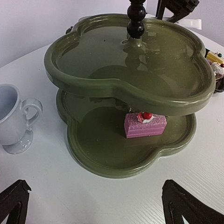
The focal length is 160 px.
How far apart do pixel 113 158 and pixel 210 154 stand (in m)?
0.183

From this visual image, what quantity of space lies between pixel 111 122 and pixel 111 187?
0.372 ft

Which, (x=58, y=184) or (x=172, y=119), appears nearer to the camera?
(x=58, y=184)

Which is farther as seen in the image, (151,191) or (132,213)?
(151,191)

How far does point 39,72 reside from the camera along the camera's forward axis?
1.244 feet

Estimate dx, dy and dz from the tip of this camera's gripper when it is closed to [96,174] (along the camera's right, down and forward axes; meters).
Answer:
(-0.013, 0.041, 0.130)

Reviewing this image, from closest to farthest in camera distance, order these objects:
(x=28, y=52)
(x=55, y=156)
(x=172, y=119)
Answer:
(x=55, y=156)
(x=172, y=119)
(x=28, y=52)

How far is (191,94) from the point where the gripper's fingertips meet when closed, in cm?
13.2

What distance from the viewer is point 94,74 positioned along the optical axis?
17.0cm

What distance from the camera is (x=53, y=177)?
0.710 ft

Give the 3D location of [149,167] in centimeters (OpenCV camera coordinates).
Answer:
(6.0, 8.7, 23.7)

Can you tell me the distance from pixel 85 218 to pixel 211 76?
0.794 ft

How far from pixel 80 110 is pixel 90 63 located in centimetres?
13.0

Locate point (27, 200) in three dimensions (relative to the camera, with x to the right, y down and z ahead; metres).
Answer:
(-0.056, 0.062, 0.087)

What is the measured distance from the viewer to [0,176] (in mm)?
202

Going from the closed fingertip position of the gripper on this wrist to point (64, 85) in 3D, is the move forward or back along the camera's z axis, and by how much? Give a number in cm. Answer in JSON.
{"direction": "forward", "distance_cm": 5.7}

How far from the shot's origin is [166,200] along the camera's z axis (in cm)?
9.0

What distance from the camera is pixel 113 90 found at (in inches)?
5.75

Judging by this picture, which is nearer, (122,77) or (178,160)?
(122,77)

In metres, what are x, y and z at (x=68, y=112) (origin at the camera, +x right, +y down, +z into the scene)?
(-0.082, 0.001, 0.290)

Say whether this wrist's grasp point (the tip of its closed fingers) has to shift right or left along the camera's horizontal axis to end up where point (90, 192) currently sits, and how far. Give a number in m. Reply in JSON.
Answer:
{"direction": "left", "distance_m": 0.020}

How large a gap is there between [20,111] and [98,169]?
140 millimetres

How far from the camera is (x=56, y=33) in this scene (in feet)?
1.640

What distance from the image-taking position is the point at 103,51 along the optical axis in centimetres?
20.0

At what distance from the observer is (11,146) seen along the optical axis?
0.749ft

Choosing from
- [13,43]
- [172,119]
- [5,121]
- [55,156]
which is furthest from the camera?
[13,43]

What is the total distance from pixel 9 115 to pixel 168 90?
0.189 meters
